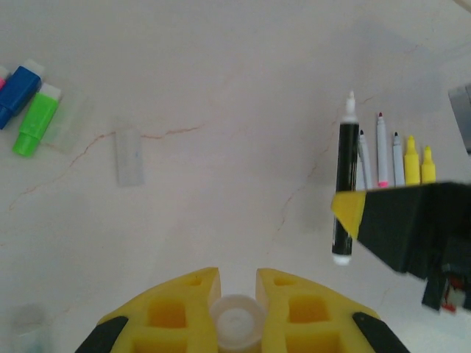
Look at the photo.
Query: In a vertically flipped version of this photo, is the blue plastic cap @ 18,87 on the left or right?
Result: left
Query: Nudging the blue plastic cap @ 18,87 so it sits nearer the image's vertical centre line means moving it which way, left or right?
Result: right
